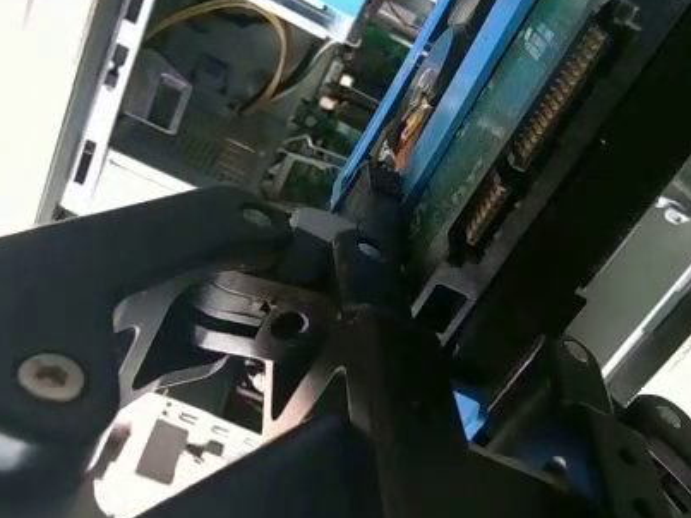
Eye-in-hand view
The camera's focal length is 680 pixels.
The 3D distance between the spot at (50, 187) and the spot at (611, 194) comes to 32.1 centimeters.
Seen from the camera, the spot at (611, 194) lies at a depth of 11.3 centimeters.
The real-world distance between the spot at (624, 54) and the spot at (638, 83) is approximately 0.5 centimeters.
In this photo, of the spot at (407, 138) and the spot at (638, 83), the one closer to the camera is the spot at (638, 83).
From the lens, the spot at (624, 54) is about 10.4 centimeters away.
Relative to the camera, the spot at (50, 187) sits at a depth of 36.4 centimeters.
